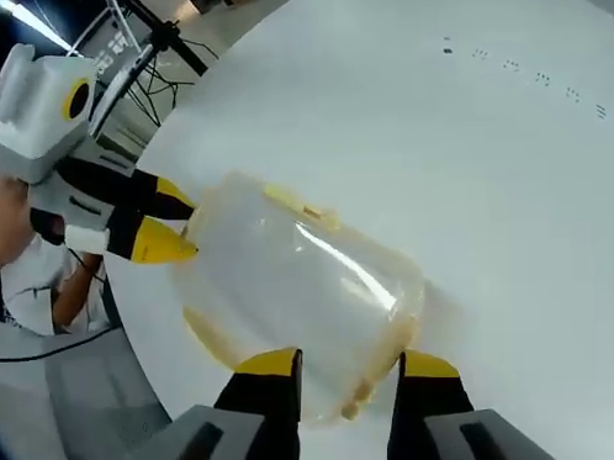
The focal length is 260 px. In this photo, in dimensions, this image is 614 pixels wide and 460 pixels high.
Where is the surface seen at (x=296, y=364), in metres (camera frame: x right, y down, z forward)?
(-0.006, 0.053, 0.094)

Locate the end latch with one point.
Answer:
(359, 398)

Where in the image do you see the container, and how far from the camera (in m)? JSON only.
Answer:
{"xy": [303, 273], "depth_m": 0.191}

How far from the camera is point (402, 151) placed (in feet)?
0.694

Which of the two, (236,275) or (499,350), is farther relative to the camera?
(236,275)

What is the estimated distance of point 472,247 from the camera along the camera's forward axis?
163mm

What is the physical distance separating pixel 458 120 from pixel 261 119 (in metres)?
0.234

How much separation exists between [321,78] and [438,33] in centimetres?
17.4

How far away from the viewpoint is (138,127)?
1.424 m

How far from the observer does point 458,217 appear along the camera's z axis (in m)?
0.174

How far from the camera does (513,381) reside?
0.117m

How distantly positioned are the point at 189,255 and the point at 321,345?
0.109 m

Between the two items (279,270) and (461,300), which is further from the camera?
(279,270)

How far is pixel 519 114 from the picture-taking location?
0.547 feet

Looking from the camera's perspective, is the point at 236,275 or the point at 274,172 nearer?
the point at 236,275

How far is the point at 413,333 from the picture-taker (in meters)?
0.162

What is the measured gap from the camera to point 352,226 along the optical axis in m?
0.212

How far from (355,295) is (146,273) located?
12.72 inches

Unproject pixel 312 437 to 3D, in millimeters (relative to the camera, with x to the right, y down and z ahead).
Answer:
(-2, 175, 169)
